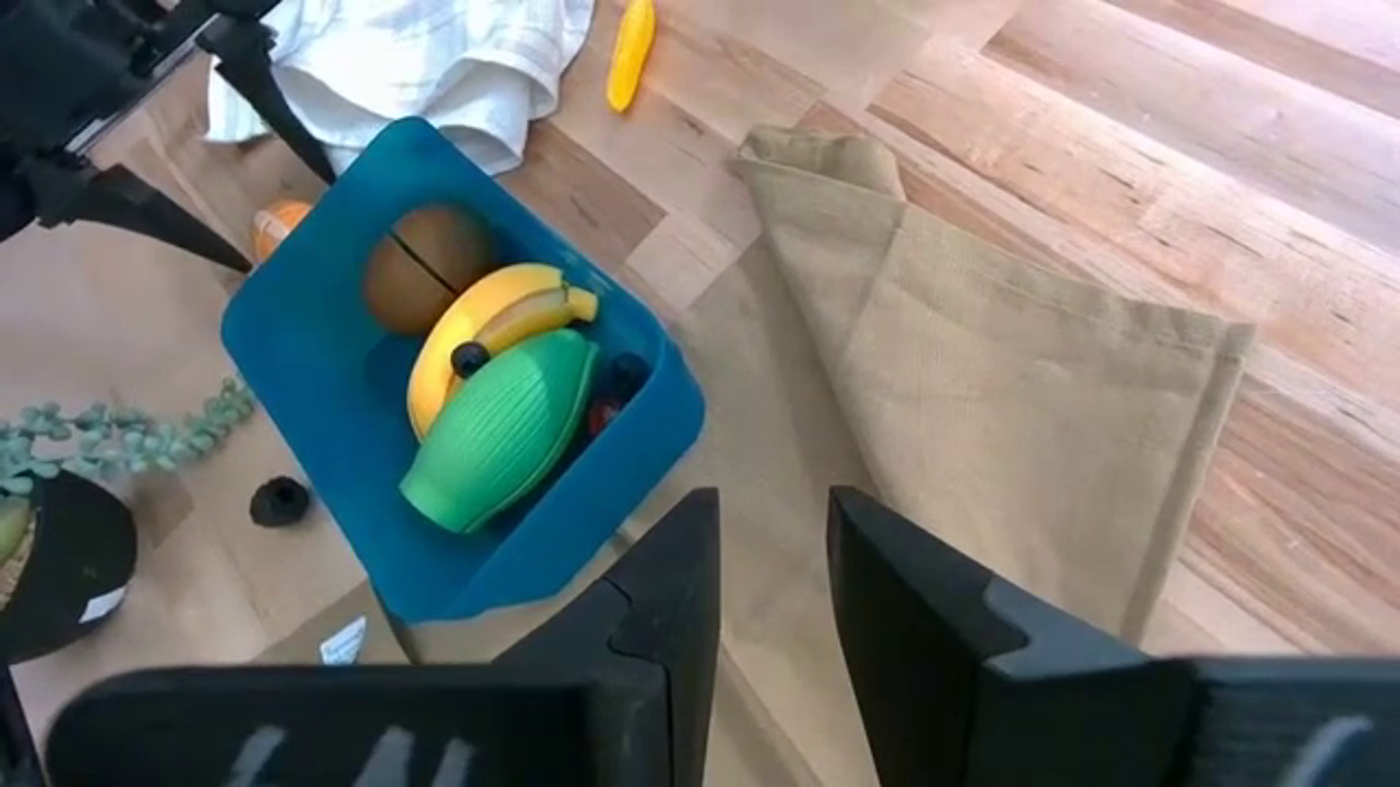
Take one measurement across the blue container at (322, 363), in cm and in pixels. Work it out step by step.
Real size ≈ 12.8 cm
Opposite edges: (333, 514), (572, 249)
Size in pixels = √((572 − 333)² + (514 − 249)²) = 357 px
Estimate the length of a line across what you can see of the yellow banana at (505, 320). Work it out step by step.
Real size ≈ 7.6 cm
Opposite edges: (410, 387), (562, 281)
Size in pixels = √((562 − 410)² + (387 − 281)²) = 185 px
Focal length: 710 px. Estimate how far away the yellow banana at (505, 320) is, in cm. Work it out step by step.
Distance = focal length × real size ÷ size in pixels = 710 × 7.6 ÷ 185 = 29.2 cm
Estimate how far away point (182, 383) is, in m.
0.392
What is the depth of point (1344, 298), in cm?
23.1
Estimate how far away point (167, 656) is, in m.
0.337
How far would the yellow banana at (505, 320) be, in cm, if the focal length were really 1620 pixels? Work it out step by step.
Distance = focal length × real size ÷ size in pixels = 1620 × 7.6 ÷ 185 = 66.6 cm
